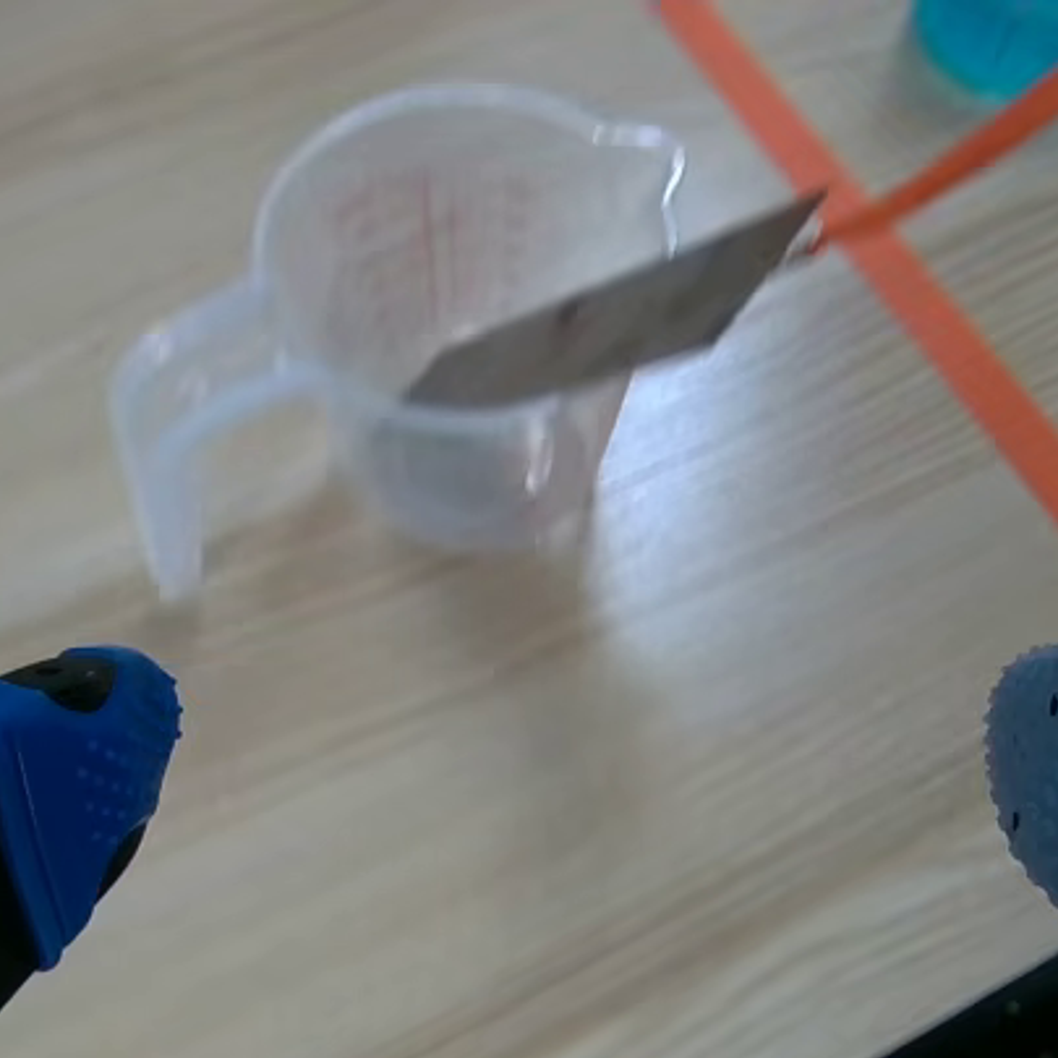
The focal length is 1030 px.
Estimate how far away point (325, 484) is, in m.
0.301
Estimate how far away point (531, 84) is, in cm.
35.6
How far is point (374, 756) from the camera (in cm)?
27.2
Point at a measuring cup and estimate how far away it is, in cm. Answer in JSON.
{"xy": [445, 210], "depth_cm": 26.2}
